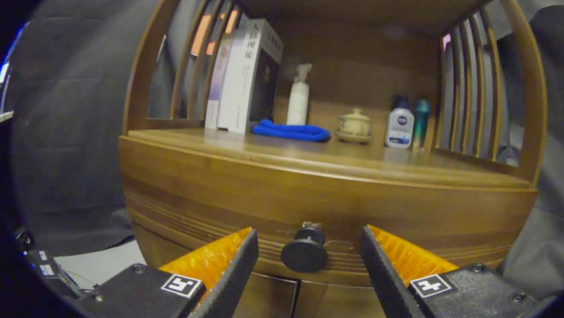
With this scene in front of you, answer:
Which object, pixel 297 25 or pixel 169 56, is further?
pixel 169 56

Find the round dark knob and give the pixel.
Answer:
(304, 253)

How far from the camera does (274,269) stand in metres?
0.210

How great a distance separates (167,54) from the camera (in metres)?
0.884

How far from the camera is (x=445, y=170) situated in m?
0.195

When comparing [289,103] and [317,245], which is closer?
[317,245]

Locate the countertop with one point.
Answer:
[347,159]

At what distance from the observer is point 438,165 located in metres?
0.233

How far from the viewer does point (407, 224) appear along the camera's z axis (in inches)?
6.58

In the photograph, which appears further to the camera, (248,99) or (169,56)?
(169,56)

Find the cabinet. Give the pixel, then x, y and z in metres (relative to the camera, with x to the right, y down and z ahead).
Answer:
(166, 236), at (-0.160, 0.121, 0.242)

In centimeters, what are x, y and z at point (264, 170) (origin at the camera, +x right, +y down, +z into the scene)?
(-1.5, 1.2, 19.2)

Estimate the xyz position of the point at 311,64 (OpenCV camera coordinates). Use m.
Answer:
(0.066, -0.258, 0.469)

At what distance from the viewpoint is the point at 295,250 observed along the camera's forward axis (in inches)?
6.08

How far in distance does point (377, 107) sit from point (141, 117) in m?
0.496

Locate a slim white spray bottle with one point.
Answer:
(299, 96)

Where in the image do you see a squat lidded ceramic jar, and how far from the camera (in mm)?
[354,122], 425 mm

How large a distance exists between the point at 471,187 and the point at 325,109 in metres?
0.409

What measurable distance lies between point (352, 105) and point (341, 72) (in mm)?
99

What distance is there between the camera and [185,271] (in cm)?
8.7

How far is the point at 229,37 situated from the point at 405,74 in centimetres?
43.5

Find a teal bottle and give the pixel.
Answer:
[420,121]

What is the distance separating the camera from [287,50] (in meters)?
0.505
